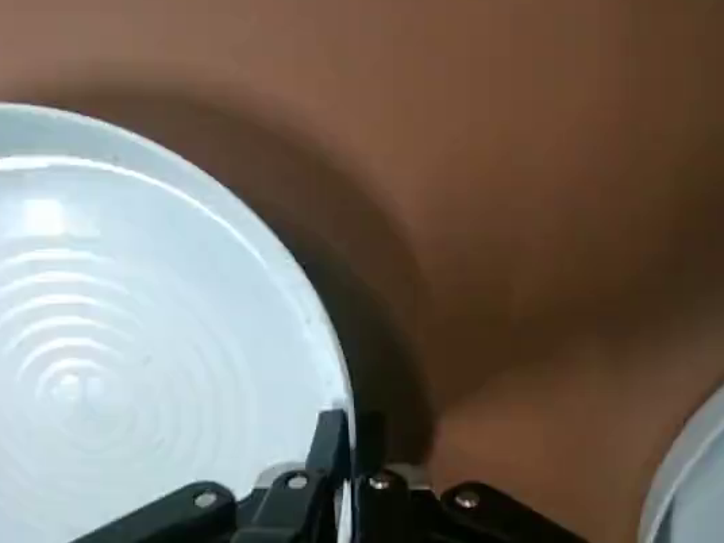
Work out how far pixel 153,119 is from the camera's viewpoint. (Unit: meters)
That's 0.146 meters.
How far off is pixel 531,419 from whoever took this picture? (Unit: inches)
Estimated at 6.7 inches.
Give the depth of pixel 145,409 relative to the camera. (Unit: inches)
Roughly 6.7 inches.
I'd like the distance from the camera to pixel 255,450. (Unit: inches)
It's about 6.6 inches away.
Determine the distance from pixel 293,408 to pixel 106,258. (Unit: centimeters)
They're about 7.2 centimeters apart.
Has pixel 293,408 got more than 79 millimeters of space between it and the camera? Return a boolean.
true
